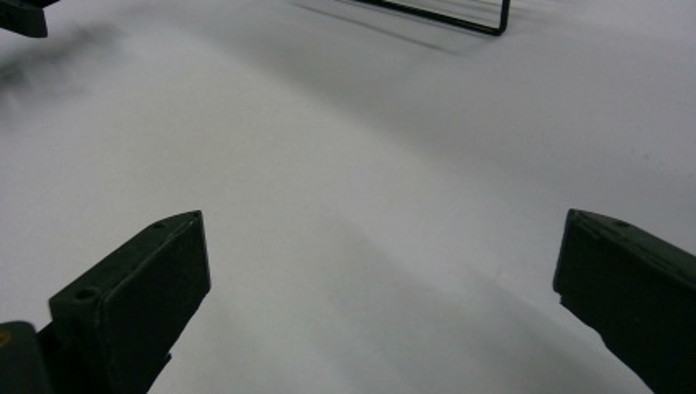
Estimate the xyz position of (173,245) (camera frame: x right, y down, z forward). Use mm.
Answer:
(-37, 10, 76)

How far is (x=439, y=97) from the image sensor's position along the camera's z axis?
7.61 inches

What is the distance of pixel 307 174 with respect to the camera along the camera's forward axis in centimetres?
18.0

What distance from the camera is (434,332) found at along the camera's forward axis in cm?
12.2

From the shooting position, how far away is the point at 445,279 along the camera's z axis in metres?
0.132

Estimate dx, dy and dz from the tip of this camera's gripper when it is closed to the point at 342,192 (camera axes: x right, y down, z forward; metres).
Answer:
(-0.011, -0.008, 0.055)

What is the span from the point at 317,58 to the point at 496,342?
0.670 ft

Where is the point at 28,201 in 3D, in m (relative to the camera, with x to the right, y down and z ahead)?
(-0.197, 0.003, 0.218)

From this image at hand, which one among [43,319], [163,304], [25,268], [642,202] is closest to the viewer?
[163,304]

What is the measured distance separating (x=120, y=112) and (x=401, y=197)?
22.3cm

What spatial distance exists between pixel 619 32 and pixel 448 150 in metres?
0.124

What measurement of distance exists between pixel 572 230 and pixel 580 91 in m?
0.126

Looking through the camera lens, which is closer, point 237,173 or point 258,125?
point 237,173

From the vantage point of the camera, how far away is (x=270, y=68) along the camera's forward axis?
25.1cm

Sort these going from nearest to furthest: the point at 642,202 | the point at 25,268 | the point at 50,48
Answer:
1. the point at 642,202
2. the point at 25,268
3. the point at 50,48

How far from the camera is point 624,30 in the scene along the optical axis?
19.4cm

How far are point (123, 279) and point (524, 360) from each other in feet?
0.368

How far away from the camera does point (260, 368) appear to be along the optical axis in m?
0.127

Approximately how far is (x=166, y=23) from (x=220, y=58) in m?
0.118

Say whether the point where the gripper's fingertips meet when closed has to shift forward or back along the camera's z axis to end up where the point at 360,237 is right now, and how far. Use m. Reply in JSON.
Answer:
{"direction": "forward", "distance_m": 0.039}

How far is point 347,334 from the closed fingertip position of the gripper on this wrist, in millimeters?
46

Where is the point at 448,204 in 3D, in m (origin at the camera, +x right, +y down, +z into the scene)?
(0.043, 0.003, 0.151)

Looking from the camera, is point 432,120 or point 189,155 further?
point 189,155

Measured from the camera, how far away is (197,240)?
0.086m

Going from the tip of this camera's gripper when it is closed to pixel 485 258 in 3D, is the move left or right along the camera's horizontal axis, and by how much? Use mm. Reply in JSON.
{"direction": "right", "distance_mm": 43}

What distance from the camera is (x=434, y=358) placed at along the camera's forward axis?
117 mm

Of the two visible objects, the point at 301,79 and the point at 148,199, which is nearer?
the point at 148,199
